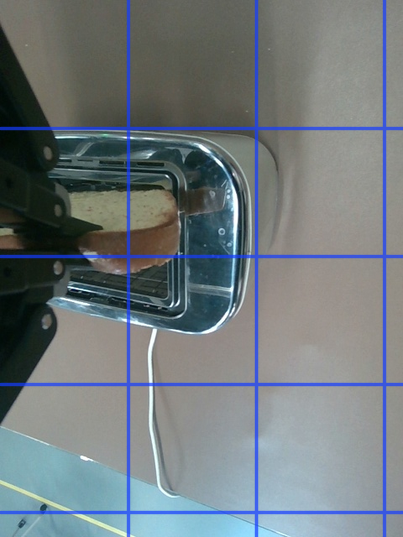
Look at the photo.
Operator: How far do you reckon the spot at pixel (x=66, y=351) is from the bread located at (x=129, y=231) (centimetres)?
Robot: 53.9
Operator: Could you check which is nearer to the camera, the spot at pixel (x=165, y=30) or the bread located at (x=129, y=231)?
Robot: bread located at (x=129, y=231)
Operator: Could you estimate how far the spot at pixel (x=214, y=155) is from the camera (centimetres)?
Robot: 20.8
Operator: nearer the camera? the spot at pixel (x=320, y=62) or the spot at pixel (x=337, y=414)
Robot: spot at pixel (x=320, y=62)
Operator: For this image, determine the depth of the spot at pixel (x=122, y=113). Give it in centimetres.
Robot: 40.0
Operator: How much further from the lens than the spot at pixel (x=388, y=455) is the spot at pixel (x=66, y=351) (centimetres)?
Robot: 14.6
